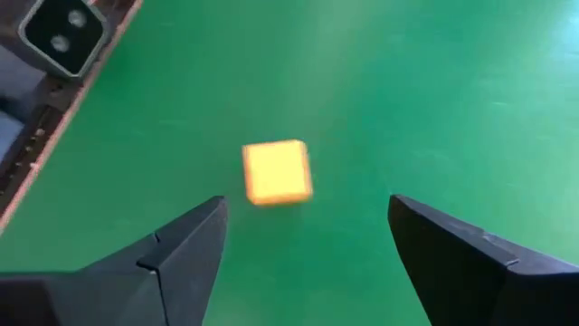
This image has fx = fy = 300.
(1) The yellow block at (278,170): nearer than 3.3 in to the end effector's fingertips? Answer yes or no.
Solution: Yes.
